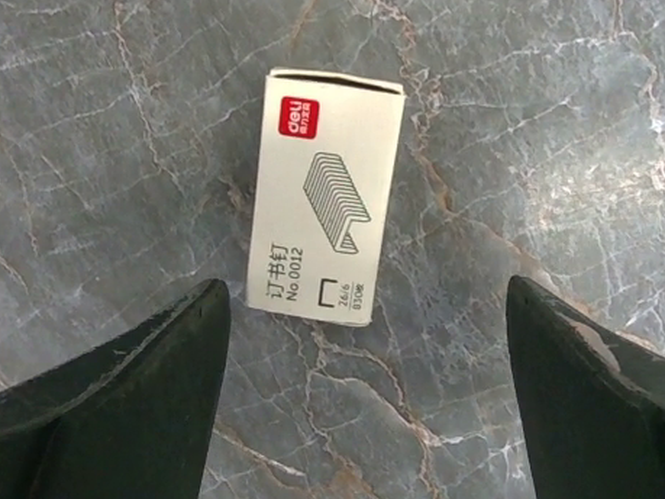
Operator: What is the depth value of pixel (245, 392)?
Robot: 176 mm
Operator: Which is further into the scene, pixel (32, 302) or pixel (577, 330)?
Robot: Pixel (32, 302)
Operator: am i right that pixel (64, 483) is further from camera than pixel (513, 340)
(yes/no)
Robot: No
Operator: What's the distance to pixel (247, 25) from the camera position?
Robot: 145 mm
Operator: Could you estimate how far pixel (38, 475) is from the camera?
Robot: 68 mm
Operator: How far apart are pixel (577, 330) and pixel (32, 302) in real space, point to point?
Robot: 140 mm
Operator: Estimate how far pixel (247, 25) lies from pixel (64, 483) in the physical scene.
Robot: 107 mm
